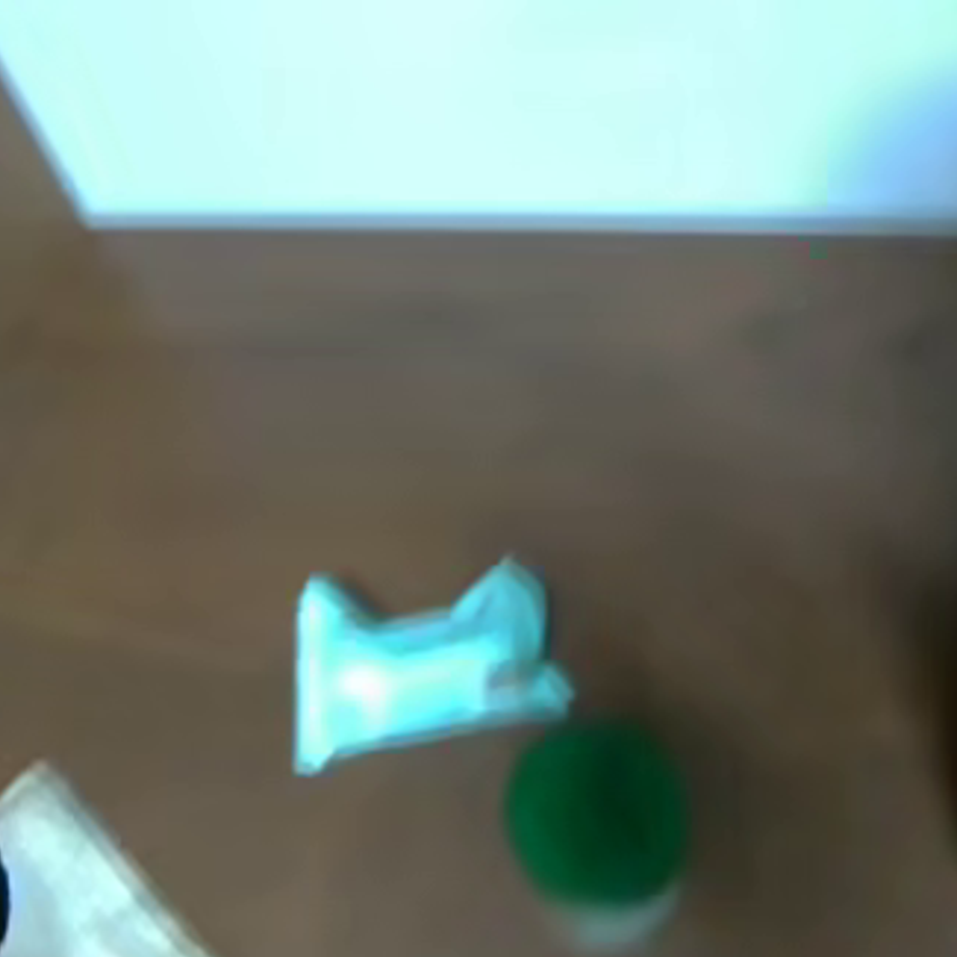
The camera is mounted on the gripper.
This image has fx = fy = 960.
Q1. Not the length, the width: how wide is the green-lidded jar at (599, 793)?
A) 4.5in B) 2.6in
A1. B) 2.6in

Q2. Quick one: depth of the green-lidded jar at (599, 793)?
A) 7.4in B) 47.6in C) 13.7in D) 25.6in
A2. C) 13.7in

